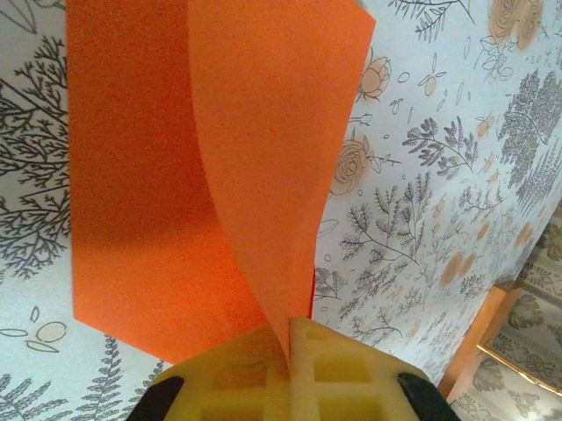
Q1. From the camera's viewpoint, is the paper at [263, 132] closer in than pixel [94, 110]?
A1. no

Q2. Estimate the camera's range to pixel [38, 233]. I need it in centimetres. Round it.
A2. 9 centimetres

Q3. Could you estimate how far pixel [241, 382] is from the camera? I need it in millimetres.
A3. 70 millimetres

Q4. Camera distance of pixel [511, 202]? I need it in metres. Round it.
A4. 0.36 metres

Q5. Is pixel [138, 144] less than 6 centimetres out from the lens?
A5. no

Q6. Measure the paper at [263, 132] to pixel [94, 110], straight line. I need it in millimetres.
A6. 51 millimetres

